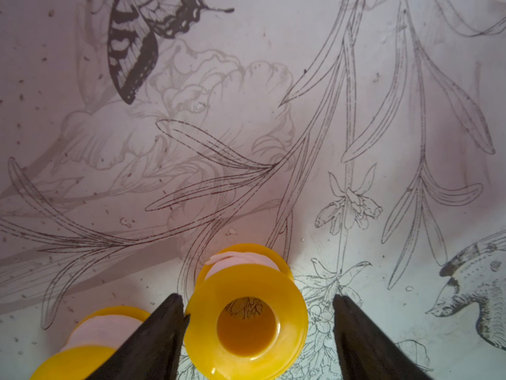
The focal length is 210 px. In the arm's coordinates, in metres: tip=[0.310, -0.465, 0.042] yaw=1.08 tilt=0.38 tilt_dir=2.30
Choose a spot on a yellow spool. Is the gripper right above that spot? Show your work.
Yellow spool: pixel (236, 349)
Spot straight below the gripper: (262, 307)
Gap right in the picture ≈ -0.011 m
Gap up in the picture ≈ -0.017 m
Picture right, in the arm's axes = (cos(yaw), sin(yaw)) = (cos(1.08), sin(1.08)) = (0.471, 0.882)
Picture up, in the arm's axes = (-sin(yaw), cos(yaw)) = (-0.882, 0.471)
Move = gap right × picture right + gap up × picture up = -0.011 × (0.471, 0.882) + (-0.017) × (-0.882, 0.471) = (0.010, -0.018) m
New position = tip + move = (0.310, -0.465) + (0.010, -0.018) = (0.320, -0.483) m
Distance to move = √(0.010² + (-0.018)²) = 0.021 m
Lined up (within 0.02 m)? 0.021 ≥ 0.02, so no
